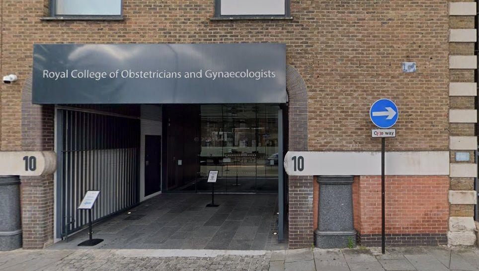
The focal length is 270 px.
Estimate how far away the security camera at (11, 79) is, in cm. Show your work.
Edge pixels: (2, 81), (17, 77)
Physical size ≈ 34.3 cm
Size in pixels = √((17 - 2)² + (81 - 77)²) = 16 px
Depth = focal length · physical size / size in pixels = 270 · 34.3 / 16 = 578.8 cm
